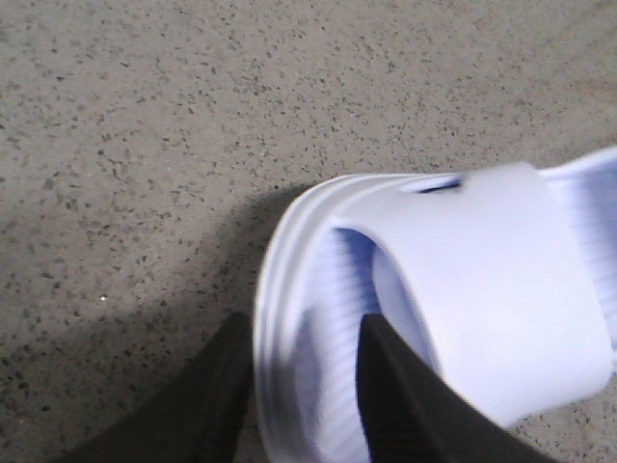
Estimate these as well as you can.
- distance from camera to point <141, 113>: 7.2 in.
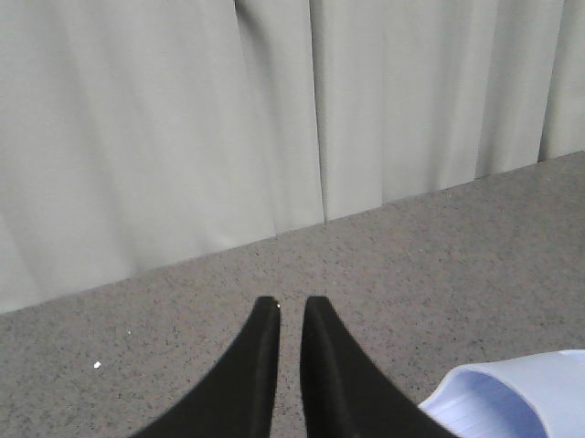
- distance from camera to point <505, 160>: 28.3 in.
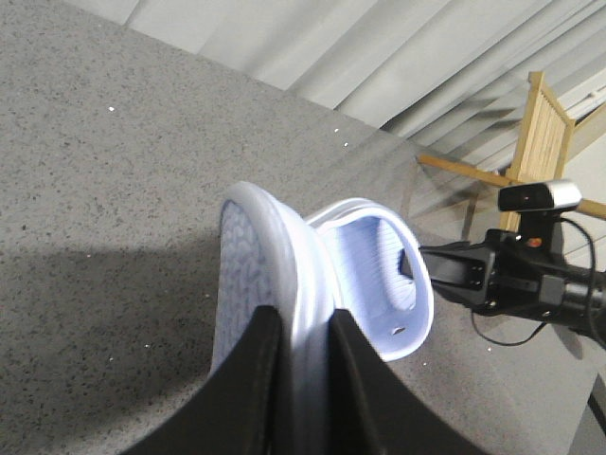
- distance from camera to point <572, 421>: 34.8 in.
